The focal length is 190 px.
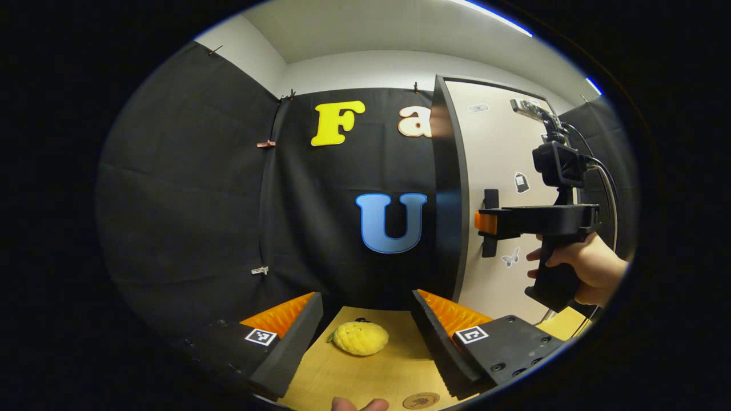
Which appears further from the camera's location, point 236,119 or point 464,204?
point 236,119

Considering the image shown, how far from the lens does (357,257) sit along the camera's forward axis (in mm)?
793

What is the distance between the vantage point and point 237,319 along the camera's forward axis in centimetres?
50.0

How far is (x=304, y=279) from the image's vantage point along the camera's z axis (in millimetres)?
814

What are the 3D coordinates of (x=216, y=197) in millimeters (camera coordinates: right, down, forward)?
(-570, -44, 539)

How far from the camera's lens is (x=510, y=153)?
13.59 inches

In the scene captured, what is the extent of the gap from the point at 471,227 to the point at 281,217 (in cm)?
78.9

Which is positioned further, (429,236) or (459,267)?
(429,236)

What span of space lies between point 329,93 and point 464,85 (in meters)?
0.804

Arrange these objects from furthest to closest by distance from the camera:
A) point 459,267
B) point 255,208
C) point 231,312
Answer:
point 255,208 → point 231,312 → point 459,267

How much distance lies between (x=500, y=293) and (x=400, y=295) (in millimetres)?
516

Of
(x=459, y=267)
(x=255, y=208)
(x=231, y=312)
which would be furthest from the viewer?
(x=255, y=208)

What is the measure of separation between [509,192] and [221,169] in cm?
96.5

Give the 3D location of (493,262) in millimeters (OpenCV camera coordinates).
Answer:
(319, 156, 350)

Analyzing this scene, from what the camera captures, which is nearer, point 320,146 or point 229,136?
point 229,136

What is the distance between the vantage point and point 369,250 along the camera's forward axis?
2.586ft

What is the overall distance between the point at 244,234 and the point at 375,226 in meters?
0.590

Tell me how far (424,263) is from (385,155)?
590mm

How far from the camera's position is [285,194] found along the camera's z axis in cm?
83.8

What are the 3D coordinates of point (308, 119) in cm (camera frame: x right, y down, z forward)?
(-30.6, -54.6, 86.4)

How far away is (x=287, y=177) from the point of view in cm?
83.3

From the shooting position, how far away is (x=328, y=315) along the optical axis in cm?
81.3

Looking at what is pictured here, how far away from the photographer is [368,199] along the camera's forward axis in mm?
795
